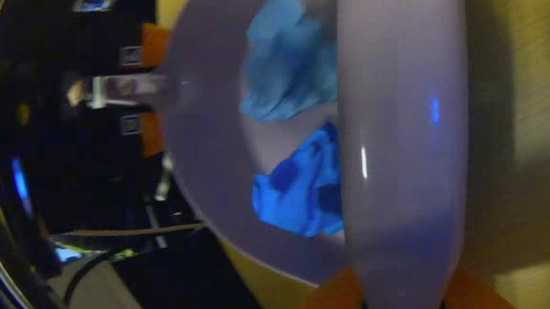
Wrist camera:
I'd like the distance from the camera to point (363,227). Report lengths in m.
around 0.087 m
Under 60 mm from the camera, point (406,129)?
no
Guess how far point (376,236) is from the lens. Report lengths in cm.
around 8.3 cm
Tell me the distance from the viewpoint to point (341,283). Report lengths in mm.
around 118 mm
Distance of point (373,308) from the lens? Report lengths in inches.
around 3.5 in
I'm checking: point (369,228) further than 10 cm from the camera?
no
